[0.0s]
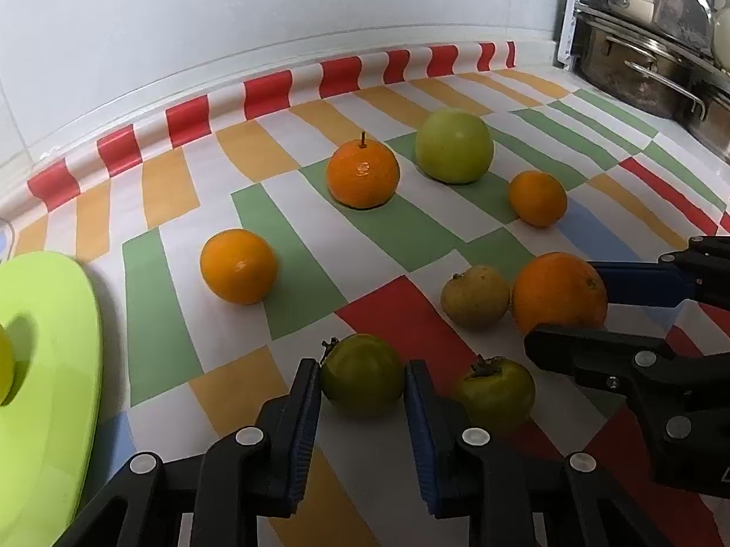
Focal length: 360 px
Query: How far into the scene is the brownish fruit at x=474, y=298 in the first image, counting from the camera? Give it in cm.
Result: 13.3 centimetres
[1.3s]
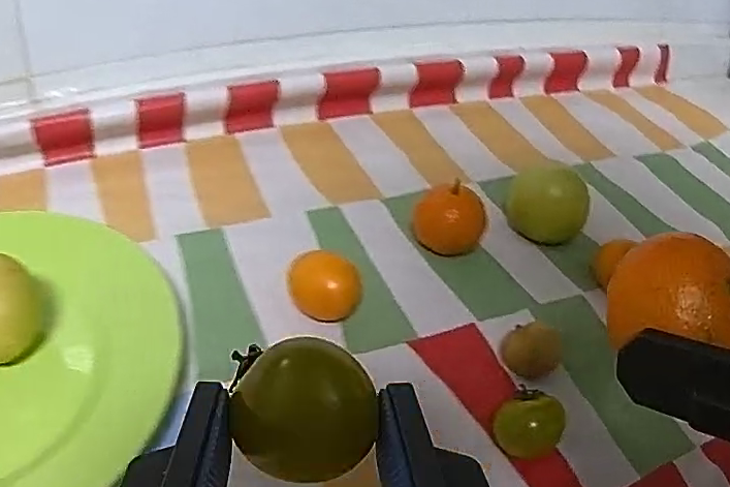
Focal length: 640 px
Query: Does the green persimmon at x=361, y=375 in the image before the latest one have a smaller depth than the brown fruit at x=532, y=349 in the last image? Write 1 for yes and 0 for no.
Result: 1
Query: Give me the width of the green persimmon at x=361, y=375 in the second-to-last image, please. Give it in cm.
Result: 2.7 centimetres
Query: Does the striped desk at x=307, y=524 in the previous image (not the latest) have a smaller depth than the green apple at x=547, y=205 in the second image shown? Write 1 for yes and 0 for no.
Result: 1
